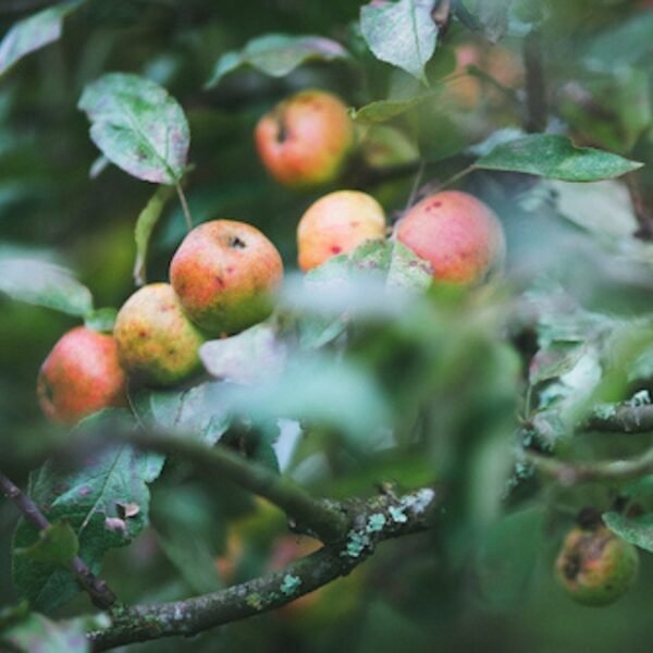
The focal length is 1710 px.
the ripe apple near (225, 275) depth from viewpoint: 82.0 cm.
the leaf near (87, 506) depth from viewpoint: 83.4 cm.
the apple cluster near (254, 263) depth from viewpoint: 83.0 cm.
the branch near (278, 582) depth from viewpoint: 81.3 cm.
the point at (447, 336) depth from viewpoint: 63.8 cm.
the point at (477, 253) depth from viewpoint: 86.2 cm.
